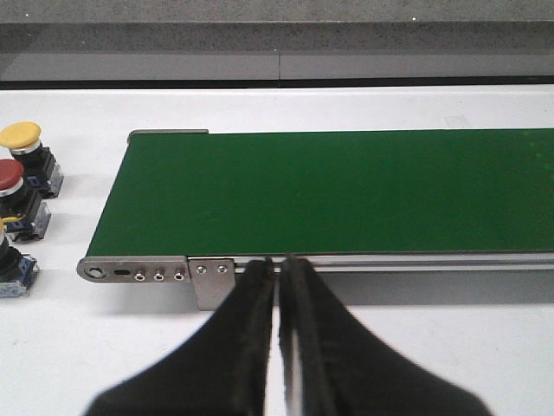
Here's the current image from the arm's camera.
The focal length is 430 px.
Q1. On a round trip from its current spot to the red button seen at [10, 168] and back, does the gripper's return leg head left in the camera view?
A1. No.

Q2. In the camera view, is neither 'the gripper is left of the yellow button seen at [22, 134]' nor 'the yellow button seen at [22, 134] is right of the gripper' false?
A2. No.

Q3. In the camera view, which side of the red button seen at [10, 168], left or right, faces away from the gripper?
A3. Left.

